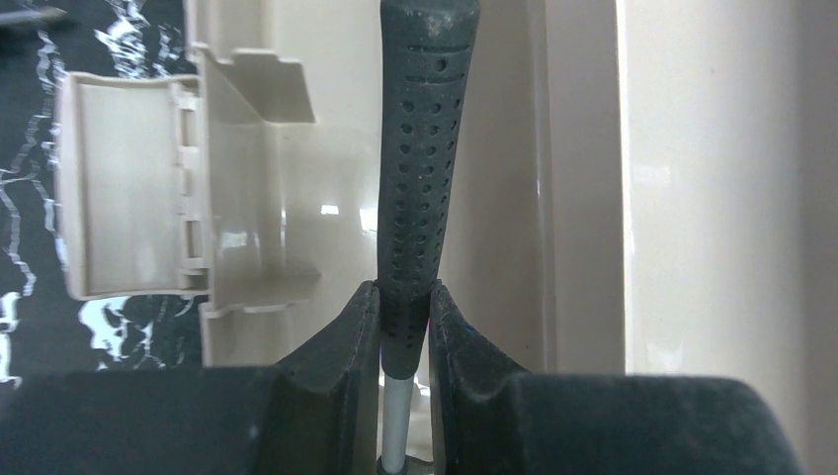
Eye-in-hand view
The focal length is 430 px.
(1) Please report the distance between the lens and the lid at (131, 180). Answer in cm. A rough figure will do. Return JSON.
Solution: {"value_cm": 17}
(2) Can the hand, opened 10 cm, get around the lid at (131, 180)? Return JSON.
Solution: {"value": true}
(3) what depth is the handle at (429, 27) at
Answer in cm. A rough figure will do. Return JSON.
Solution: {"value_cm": 8}
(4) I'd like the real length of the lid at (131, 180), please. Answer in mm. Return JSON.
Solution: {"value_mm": 85}
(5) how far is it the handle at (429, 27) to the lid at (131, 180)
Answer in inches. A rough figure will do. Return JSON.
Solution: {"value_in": 6}
